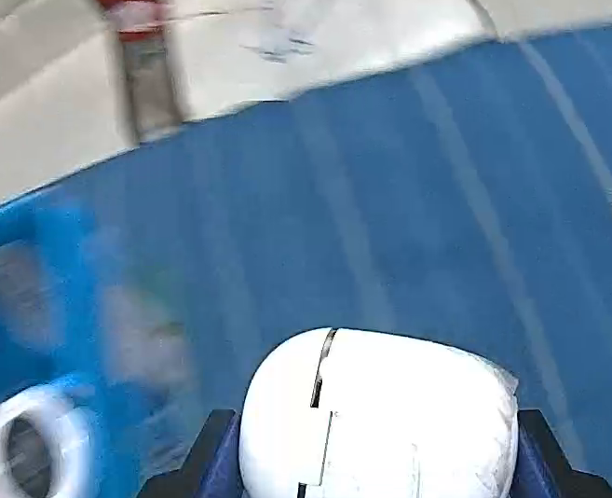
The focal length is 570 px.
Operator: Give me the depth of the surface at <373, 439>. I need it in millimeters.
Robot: about 88 millimetres
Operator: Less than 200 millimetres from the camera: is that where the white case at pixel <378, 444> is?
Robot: yes
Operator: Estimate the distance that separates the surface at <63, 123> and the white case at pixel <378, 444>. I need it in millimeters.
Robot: about 859 millimetres
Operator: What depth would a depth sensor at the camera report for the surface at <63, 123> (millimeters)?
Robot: about 819 millimetres
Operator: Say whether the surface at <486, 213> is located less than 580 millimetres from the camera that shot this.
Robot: yes
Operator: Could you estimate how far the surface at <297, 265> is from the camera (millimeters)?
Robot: about 279 millimetres
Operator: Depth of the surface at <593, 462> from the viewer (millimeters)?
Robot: about 209 millimetres
